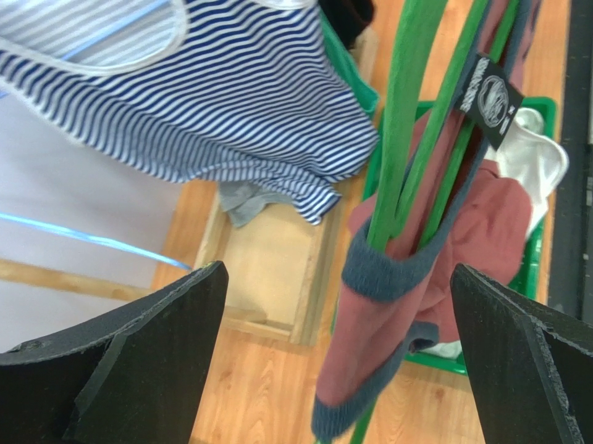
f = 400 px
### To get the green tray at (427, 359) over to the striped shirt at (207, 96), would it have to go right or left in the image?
left

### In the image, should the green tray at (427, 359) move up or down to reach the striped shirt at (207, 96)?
up

